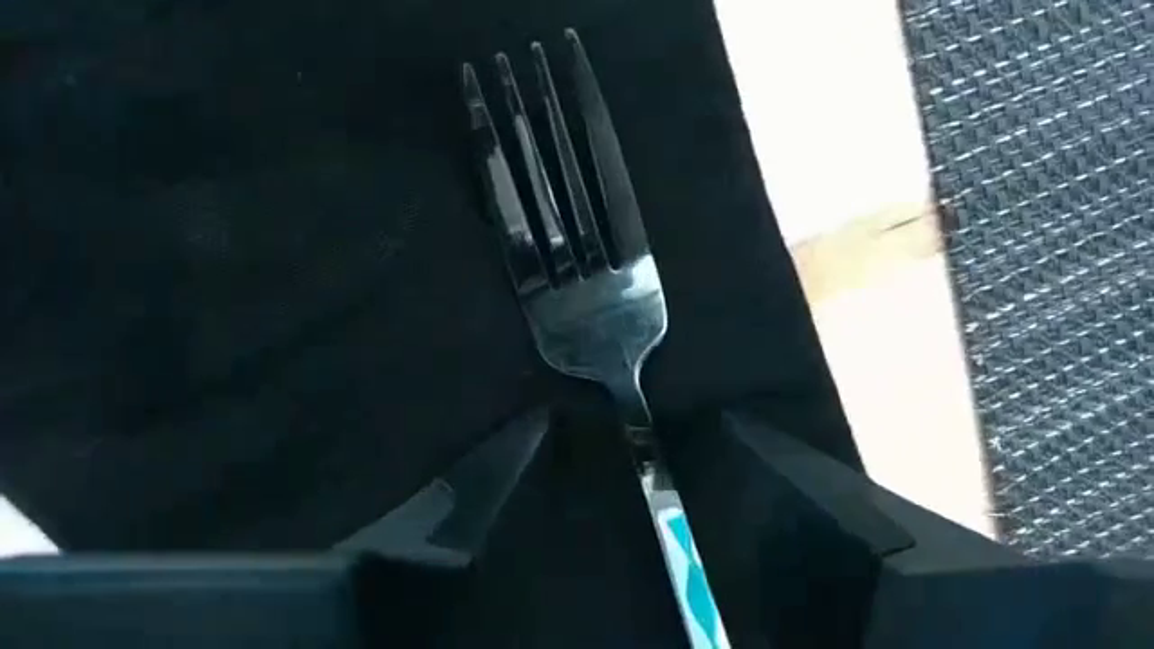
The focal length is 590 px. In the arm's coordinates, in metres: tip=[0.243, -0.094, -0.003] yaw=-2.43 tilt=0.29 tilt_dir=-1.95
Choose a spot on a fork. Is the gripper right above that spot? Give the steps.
Fork: pixel (581, 287)
Going straight down, the gripper lands at: (636, 434)
Error right in the image ≈ -0.011 m
Error up in the image ≈ 0.028 m
Image right, in the arm's axes = (cos(yaw), sin(yaw)) = (cos(-2.43), sin(-2.43)) = (-0.757, -0.653)
Image up, in the arm's axes = (-sin(yaw), cos(yaw)) = (0.653, -0.757)
Move = error right × image right + error up × image up = -0.011 × (-0.757, -0.653) + 0.028 × (0.653, -0.757) = (0.027, -0.014) m
Goal = tip + move = (0.243, -0.094) + (0.027, -0.014) = (0.270, -0.108) m
Length of the move = √(0.027² + (-0.014)²) = 0.030 m
Lined up (within 0.02 m)? 0.030 ≥ 0.02, so no
